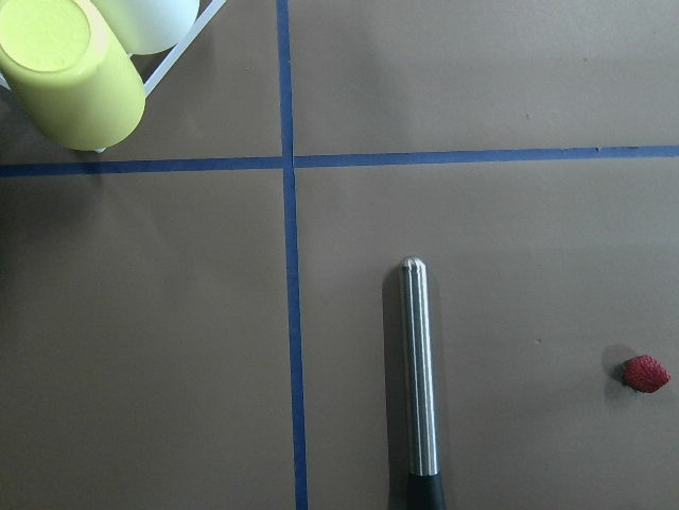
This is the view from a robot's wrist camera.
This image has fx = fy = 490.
Seen from the camera, pixel (31, 489) lies at a depth of 15.4 inches.
Relative to the camera, pixel (30, 114) sits at a depth of 11.3 inches.
The camera depth at pixel (12, 478) is 15.4 inches.
The distance between the lens and pixel (222, 404) is 15.8 inches.
